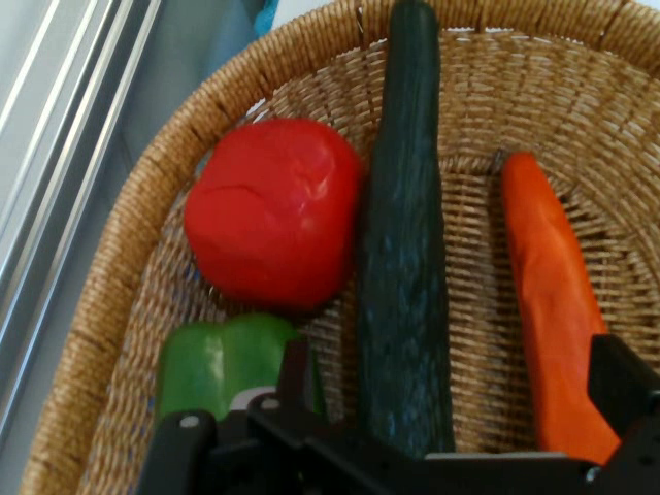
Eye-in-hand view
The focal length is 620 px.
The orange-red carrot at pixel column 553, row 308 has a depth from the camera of 23.6 centimetres.
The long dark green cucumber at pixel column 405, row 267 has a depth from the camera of 22.2 centimetres.
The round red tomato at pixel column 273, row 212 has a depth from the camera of 22.7 centimetres.
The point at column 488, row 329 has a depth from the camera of 26.4 centimetres.
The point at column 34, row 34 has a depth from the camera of 43.9 centimetres.
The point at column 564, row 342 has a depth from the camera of 23.0 centimetres.
